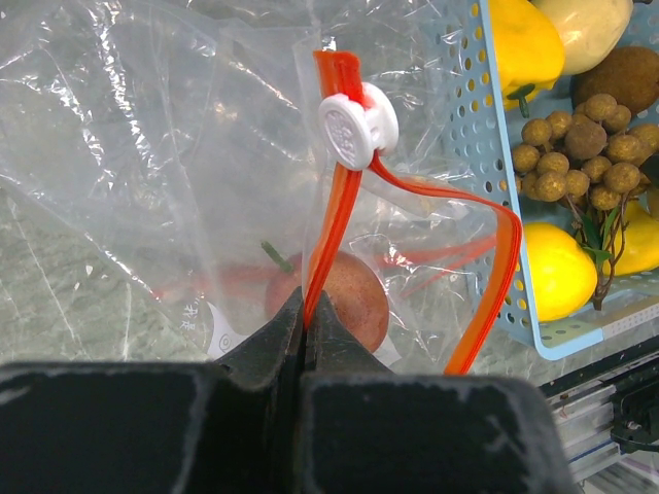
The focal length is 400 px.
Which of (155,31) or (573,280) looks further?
(573,280)

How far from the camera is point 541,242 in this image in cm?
30.1

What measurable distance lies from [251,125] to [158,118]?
0.06 meters

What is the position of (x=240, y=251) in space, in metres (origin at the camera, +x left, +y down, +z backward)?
(0.064, 0.001, -0.293)

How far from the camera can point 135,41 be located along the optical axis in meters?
0.27

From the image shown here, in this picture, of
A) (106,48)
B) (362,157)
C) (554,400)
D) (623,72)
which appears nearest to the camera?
(362,157)

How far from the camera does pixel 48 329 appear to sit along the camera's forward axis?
0.859 feet

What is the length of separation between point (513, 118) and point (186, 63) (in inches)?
10.81

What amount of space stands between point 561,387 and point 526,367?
0.190 ft

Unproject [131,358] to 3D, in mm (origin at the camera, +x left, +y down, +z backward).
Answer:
(137, 76, -279)

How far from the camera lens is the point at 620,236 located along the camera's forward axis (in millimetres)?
325

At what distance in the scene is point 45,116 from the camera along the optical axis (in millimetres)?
253

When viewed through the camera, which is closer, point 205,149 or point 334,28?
point 205,149

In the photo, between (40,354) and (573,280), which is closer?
(40,354)

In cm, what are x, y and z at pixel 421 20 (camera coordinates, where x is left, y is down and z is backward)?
(-7.5, -18.6, -32.3)

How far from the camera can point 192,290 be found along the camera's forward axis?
0.29m

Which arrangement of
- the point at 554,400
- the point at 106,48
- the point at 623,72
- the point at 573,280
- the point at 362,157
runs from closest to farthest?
the point at 362,157
the point at 106,48
the point at 573,280
the point at 623,72
the point at 554,400

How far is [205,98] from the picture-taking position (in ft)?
0.93

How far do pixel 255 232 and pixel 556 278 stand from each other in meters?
0.22

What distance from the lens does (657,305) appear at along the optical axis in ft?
1.05

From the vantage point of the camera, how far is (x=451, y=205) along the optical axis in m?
0.33

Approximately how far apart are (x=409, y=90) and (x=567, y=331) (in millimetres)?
229

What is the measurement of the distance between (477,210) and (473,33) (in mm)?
128
